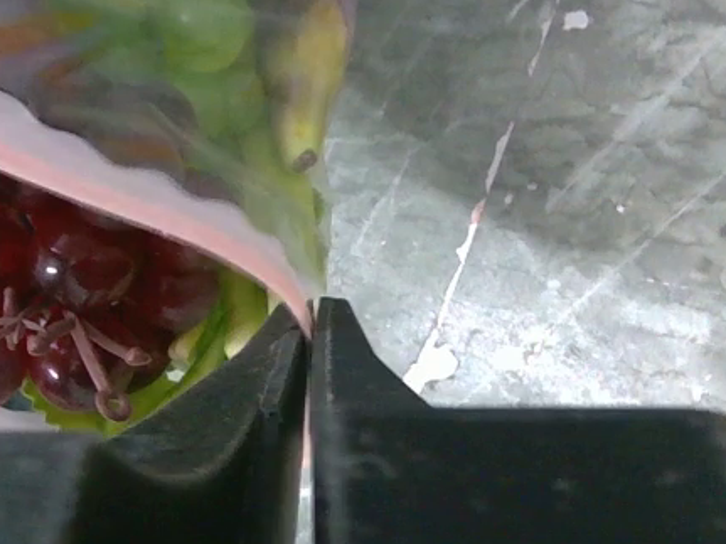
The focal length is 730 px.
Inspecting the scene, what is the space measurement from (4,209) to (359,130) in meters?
0.15

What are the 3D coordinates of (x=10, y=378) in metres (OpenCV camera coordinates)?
(-0.072, 0.022, 0.149)

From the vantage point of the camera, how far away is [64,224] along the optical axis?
0.14 meters

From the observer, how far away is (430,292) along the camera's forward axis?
0.27 m

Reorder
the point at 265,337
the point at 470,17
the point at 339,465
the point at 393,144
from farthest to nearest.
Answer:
the point at 393,144, the point at 470,17, the point at 265,337, the point at 339,465

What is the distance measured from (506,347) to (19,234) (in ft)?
0.54

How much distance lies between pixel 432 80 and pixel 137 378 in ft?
0.51

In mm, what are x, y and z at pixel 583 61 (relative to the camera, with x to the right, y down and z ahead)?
(69, -66, 226)

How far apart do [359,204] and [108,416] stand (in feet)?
0.48

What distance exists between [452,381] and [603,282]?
0.07 meters

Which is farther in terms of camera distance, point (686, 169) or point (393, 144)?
point (393, 144)

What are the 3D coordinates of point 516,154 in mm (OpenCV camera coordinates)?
(51, -39, 242)

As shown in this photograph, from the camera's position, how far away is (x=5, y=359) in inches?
5.77

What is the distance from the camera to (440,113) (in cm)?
25.5

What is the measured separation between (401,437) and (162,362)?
5.00 inches

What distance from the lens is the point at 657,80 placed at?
215 mm

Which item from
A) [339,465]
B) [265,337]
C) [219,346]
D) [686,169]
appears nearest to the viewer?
[339,465]

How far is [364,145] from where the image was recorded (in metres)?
0.27

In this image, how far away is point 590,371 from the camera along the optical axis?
0.24 m

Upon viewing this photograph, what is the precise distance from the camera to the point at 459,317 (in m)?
0.26

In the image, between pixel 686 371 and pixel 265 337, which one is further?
pixel 686 371

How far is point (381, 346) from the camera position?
0.28 m

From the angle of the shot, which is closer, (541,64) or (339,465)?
(339,465)
